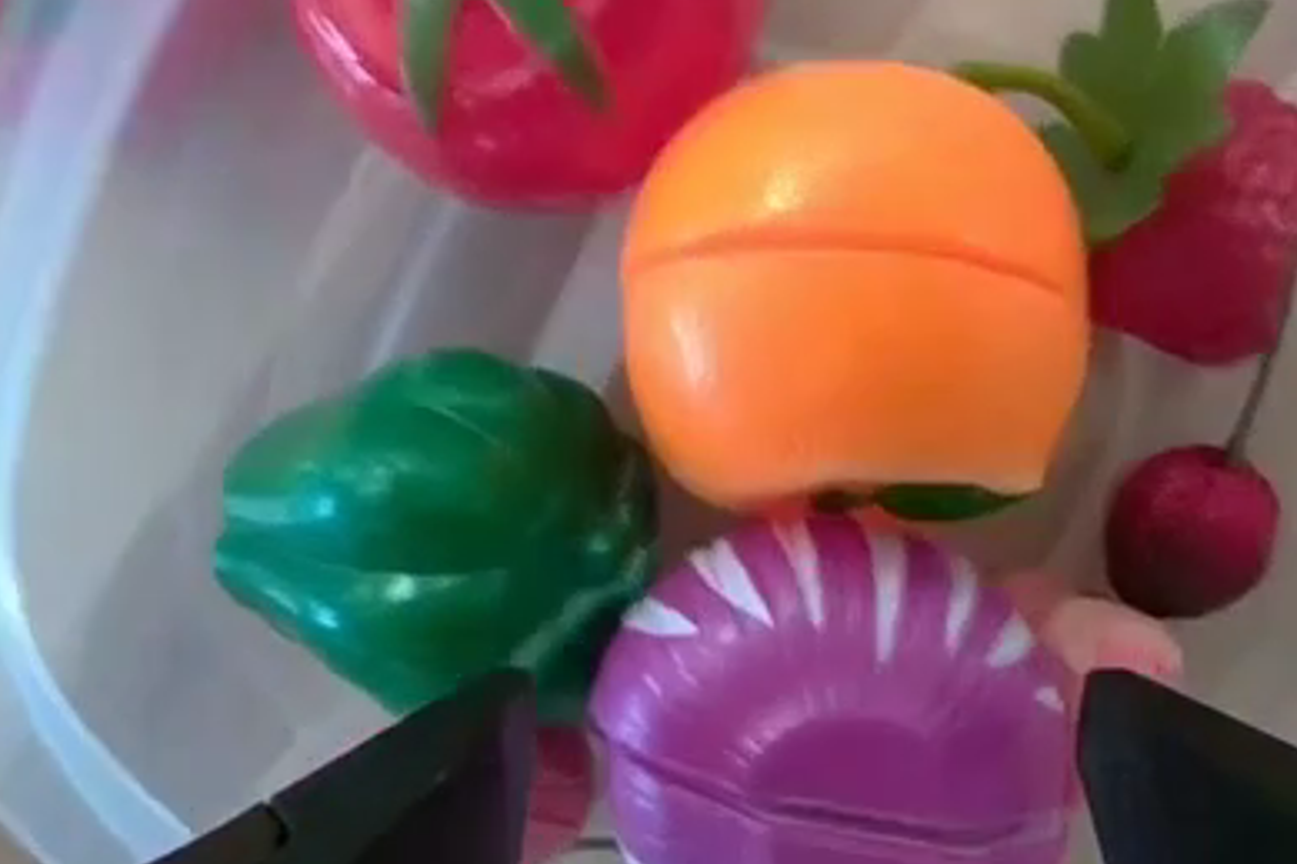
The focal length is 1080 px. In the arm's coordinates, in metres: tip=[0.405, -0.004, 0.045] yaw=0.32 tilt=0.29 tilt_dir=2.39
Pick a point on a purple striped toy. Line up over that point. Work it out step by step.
Purple striped toy: pixel (821, 745)
Going straight down, the gripper lands at: (831, 728)
Error right in the image: about -0.001 m
Error up in the image: about 0.000 m
Image right, in the arm's axes = (cos(yaw), sin(yaw)) = (cos(0.32), sin(0.32)) = (0.949, 0.315)
Image up, in the arm's axes = (-sin(yaw), cos(yaw)) = (-0.315, 0.949)
Move = error right * image right + error up * image up = -0.001 * (0.949, 0.315) + 0.000 * (-0.315, 0.949) = (-0.001, 0.000) m
Goal = tip + move = (0.405, -0.004) + (-0.001, 0.000) = (0.404, -0.004) m
Length of the move = sqrt((-0.001)^2 + 0.000^2) = 0.001 m
Lined up before the move (within 0.02 m)? 0.001 < 0.02, so yes
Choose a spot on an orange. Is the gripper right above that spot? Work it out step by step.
Orange: pixel (861, 288)
Going straight down, the gripper lands at: (831, 728)
Error right in the image: about 0.003 m
Error up in the image: about 0.043 m
Image right, in the arm's axes = (cos(yaw), sin(yaw)) = (cos(0.32), sin(0.32)) = (0.949, 0.315)
Image up, in the arm's axes = (-sin(yaw), cos(yaw)) = (-0.315, 0.949)
Move = error right * image right + error up * image up = 0.003 * (0.949, 0.315) + 0.043 * (-0.315, 0.949) = (-0.011, 0.042) m
Goal = tip + move = (0.405, -0.004) + (-0.011, 0.042) = (0.394, 0.038) m
Length of the move = sqrt((-0.011)^2 + 0.042^2) = 0.043 m
Lined up (within 0.02 m)? 0.043 >= 0.02, so no
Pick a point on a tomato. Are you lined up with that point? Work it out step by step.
Tomato: pixel (531, 61)
Going straight down, the gripper lands at: (831, 728)
Error right in the image: about -0.031 m
Error up in the image: about 0.068 m
Image right, in the arm's axes = (cos(yaw), sin(yaw)) = (cos(0.32), sin(0.32)) = (0.949, 0.315)
Image up, in the arm's axes = (-sin(yaw), cos(yaw)) = (-0.315, 0.949)
Move = error right * image right + error up * image up = -0.031 * (0.949, 0.315) + 0.068 * (-0.315, 0.949) = (-0.051, 0.055) m
Goal = tip + move = (0.405, -0.004) + (-0.051, 0.055) = (0.354, 0.051) m
Length of the move = sqrt((-0.051)^2 + 0.055^2) = 0.075 m
Lined up (within 0.02 m)? 0.075 >= 0.02, so no
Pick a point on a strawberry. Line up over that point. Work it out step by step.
Strawberry: pixel (1218, 211)
Going straight down, the gripper lands at: (831, 728)
Error right in the image: about 0.042 m
Error up in the image: about 0.054 m
Image right, in the arm's axes = (cos(yaw), sin(yaw)) = (cos(0.32), sin(0.32)) = (0.949, 0.315)
Image up, in the arm's axes = (-sin(yaw), cos(yaw)) = (-0.315, 0.949)
Move = error right * image right + error up * image up = 0.042 * (0.949, 0.315) + 0.054 * (-0.315, 0.949) = (0.023, 0.064) m
Goal = tip + move = (0.405, -0.004) + (0.023, 0.064) = (0.428, 0.060) m
Length of the move = sqrt(0.023^2 + 0.064^2) = 0.068 m
Lined up before the move (within 0.02 m)? 0.068 >= 0.02, so no
